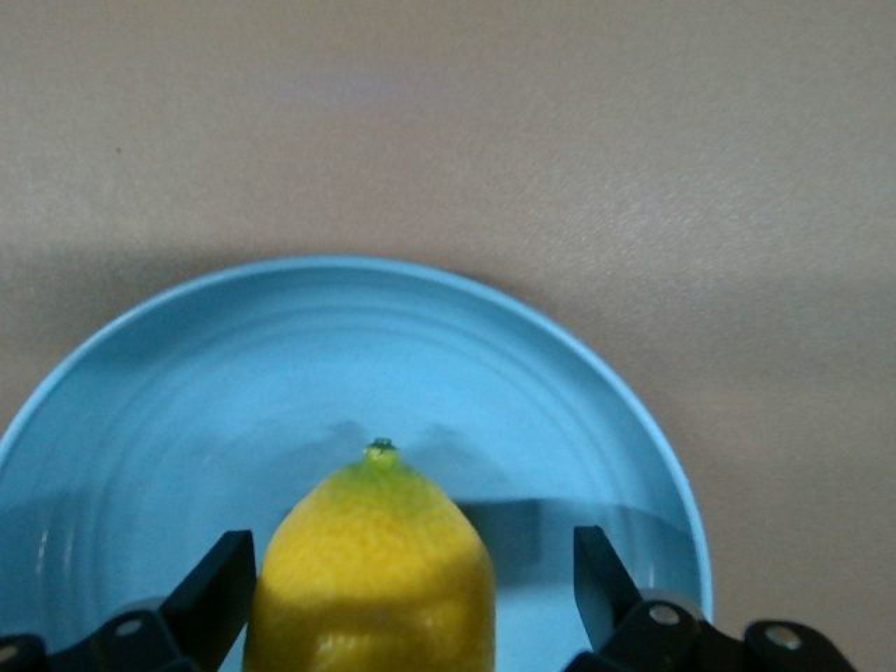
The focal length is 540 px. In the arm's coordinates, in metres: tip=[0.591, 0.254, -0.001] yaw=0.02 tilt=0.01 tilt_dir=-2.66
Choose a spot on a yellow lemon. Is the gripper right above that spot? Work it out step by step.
Yellow lemon: at (370, 573)
Where the gripper would land: (415, 533)
Offset right in the picture ≈ -0.006 m
Offset up in the picture ≈ 0.019 m (measured parallel to the ground, though from here the point appears below the landing spot)
Picture right, in the arm's axes = (cos(yaw), sin(yaw)) = (cos(0.02), sin(0.02)) = (1.000, 0.020)
Picture up, in the arm's axes = (-sin(yaw), cos(yaw)) = (-0.020, 1.000)
Move = offset right * picture right + offset up * picture up = -0.006 * (1.000, 0.020) + 0.019 * (-0.020, 1.000) = (-0.006, 0.019) m
Goal = tip + move = (0.591, 0.254) + (-0.006, 0.019) = (0.585, 0.273) m
Distance to move = sqrt((-0.006)^2 + 0.019^2) = 0.01992 m
Lined up (within 0.02 m)? 0.01992 < 0.02, so yes
